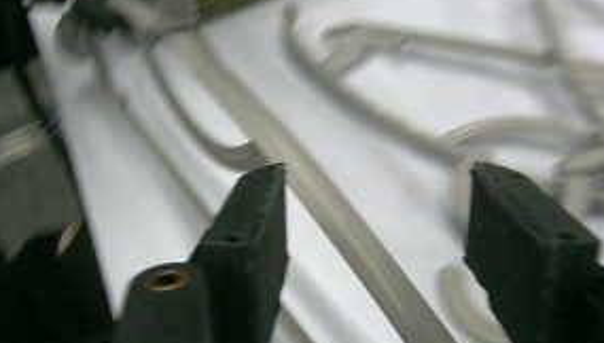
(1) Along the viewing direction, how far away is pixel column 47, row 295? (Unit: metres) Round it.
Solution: 0.35
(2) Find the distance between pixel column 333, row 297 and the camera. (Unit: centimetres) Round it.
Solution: 23
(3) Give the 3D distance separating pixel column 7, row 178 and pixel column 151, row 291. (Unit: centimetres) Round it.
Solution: 147
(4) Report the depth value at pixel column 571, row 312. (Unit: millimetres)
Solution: 70
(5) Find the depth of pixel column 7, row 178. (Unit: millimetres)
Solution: 1317
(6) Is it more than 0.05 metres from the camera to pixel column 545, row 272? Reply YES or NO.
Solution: YES
